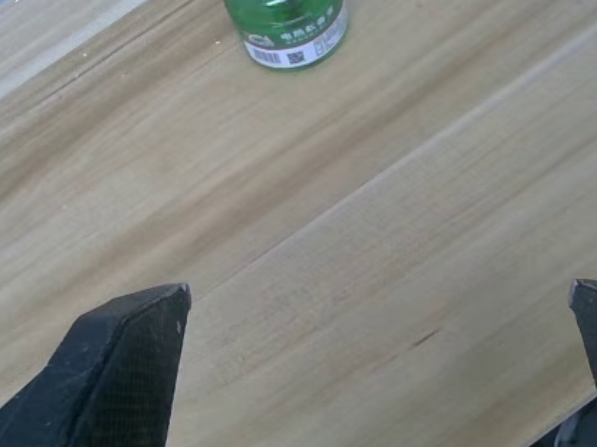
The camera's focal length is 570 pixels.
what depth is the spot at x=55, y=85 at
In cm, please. Around 29.2 cm.
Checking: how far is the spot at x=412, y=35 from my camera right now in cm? Around 24.5 cm.
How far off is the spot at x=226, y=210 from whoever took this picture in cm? Around 23.4 cm.
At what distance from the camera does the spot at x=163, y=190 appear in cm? Around 24.6 cm.
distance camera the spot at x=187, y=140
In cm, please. Around 25.2 cm.
